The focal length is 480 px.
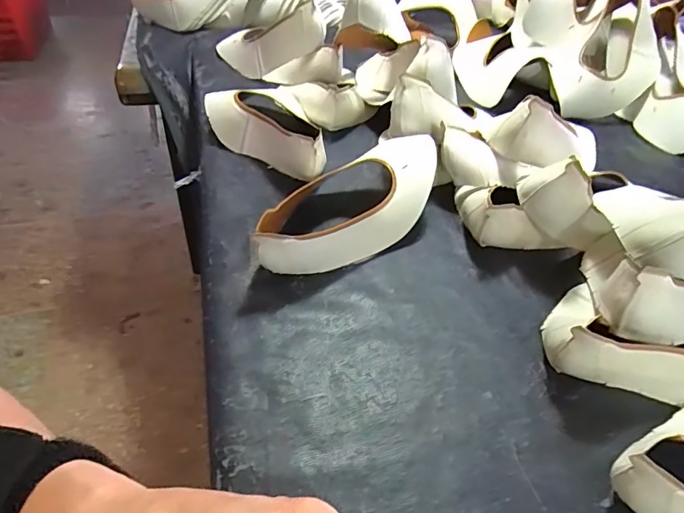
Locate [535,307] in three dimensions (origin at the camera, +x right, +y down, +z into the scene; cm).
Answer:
(20.0, 5.3, 49.6)

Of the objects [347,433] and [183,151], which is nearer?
[347,433]

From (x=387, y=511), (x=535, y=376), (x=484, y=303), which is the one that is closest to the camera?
(x=387, y=511)

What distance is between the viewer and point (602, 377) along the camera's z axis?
0.42 meters

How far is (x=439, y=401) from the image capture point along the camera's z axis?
41.3cm

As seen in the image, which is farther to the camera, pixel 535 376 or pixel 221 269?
pixel 221 269

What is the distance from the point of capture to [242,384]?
409mm

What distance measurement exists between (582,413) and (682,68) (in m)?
0.67

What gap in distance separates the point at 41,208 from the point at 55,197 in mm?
114

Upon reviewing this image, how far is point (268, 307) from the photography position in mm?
473

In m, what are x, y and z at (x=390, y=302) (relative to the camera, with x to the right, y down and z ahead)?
(0.049, 0.047, 0.486)

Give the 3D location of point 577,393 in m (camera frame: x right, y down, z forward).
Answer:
(0.208, 0.121, 0.425)

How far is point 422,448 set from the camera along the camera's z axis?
1.259 ft

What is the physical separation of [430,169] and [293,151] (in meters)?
0.17

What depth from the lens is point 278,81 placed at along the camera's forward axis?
83.6 cm

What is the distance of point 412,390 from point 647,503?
0.18 m

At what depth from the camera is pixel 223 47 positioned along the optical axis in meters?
0.90

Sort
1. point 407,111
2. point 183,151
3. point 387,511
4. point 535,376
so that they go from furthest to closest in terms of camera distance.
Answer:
point 183,151 → point 407,111 → point 535,376 → point 387,511

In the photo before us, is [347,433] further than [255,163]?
No

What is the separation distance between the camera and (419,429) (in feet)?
1.29

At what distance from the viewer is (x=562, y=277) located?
20.71 inches

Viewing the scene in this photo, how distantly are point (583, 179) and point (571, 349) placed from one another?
17.6 centimetres

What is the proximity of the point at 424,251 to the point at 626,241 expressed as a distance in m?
0.20
